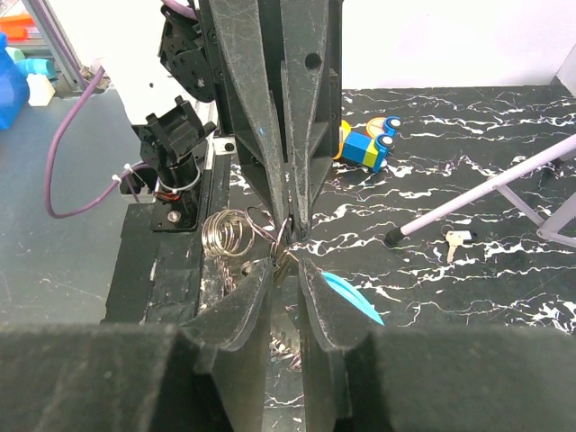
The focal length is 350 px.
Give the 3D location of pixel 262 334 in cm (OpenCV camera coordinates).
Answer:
(-0.7, 3.0, 9.2)

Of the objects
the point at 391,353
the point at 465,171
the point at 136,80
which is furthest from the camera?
the point at 465,171

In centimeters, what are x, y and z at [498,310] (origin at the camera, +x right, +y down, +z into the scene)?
(27.5, 11.8, 45.8)

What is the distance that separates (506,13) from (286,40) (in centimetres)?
74.1

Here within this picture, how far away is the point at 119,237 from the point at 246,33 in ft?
1.464

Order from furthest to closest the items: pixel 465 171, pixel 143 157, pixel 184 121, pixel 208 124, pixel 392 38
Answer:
1. pixel 392 38
2. pixel 465 171
3. pixel 208 124
4. pixel 143 157
5. pixel 184 121

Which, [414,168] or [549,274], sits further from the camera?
[414,168]

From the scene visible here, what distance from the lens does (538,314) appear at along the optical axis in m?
0.454

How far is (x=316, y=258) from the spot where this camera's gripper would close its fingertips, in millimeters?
356

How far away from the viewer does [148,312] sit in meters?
0.456

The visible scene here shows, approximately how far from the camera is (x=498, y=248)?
512mm

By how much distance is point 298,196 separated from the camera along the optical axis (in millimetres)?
149

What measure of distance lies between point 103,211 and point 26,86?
1.274ft

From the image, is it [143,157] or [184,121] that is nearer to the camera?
[184,121]

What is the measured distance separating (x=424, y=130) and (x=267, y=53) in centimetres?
56.9

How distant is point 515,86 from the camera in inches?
29.32

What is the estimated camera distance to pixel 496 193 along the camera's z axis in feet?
1.883

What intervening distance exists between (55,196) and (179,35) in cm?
42.3

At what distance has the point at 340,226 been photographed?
21.03 inches

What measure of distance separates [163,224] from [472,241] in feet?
1.515

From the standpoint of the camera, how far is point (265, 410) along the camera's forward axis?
0.390 m

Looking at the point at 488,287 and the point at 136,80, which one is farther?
the point at 488,287

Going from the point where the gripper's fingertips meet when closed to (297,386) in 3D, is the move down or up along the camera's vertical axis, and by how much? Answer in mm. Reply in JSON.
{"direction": "down", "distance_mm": 172}

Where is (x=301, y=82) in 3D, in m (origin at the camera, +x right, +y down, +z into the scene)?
(0.006, -0.062, 0.158)

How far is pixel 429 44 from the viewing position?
718 mm

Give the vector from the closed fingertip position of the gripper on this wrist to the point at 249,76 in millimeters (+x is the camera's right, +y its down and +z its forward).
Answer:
(-16, -84, 10)

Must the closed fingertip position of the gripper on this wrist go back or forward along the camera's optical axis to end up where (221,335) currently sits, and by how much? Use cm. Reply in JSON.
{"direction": "back", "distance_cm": 7.9}
